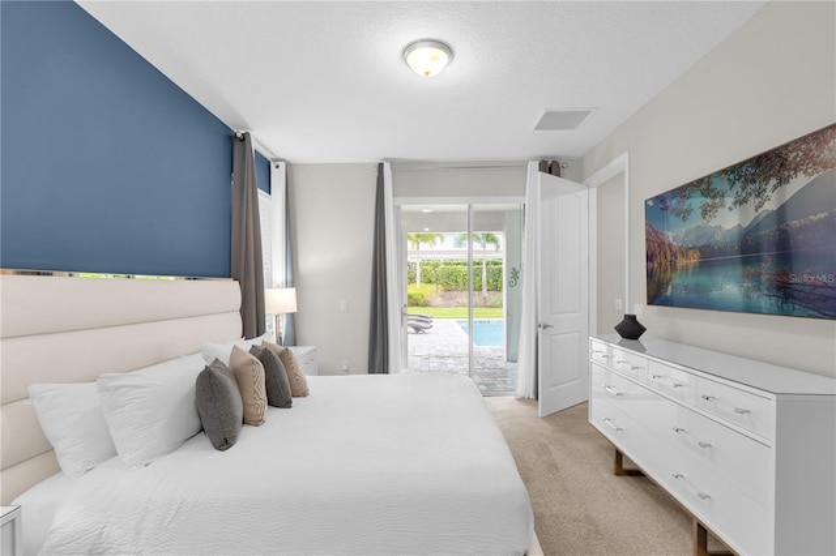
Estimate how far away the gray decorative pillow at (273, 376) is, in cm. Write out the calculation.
Edges: (261, 346), (282, 408)
True span ≈ 38.3 cm
Apparent span = √((282 − 261)² + (408 − 346)²) = 65 px
Focal length ≈ 380 px
Distance = focal length × true span / apparent span = 380 × 38.3 / 65 = 223.9 cm
